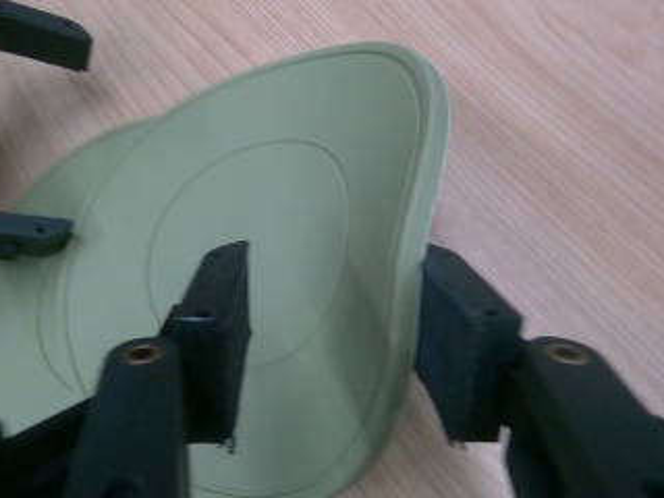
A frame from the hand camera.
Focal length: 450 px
For the log: distance between the surface at [92, 440] and the surface at [469, 353]?
1. 1.2 cm 2. 2.6 cm 3. 5.5 cm 4. 11.7 cm
3
For the log: distance between the surface at [575, 364] and the surface at [100, 310]?
1. 7.7 cm 2. 29.2 cm 3. 15.0 cm
3
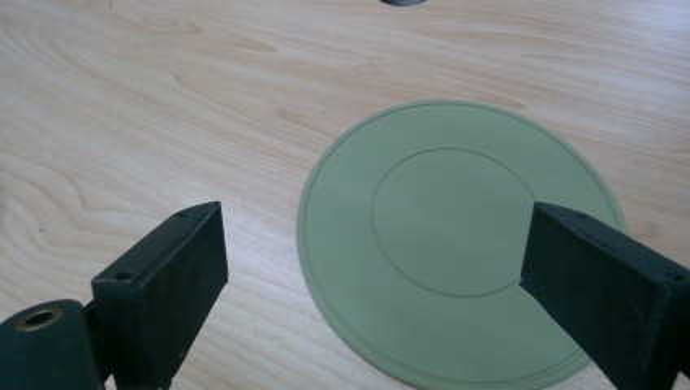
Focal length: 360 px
For the log: distance between the surface at [213, 309] and the surface at [228, 307], in cm?
0.7 cm
For the log: distance between the surface at [531, 187] and the surface at [371, 161]?
1. 5.5 cm 2. 8.4 cm
2
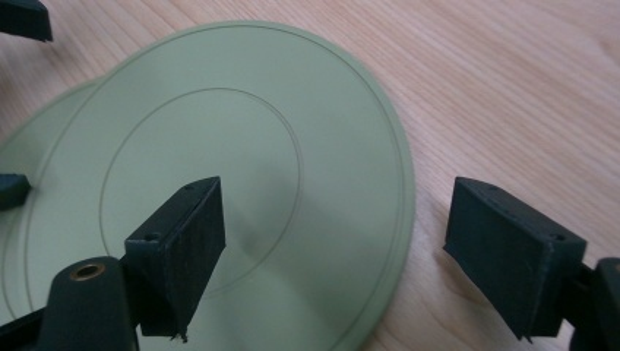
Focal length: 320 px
For the log: distance between the surface at [478, 221] and the surface at [540, 60]?
1. 5.7 cm 2. 9.0 cm
2
For the log: distance between the surface at [262, 48] and the surface at [597, 195]?
1. 14.0 cm 2. 6.5 cm 3. 30.5 cm 4. 66.2 cm
1
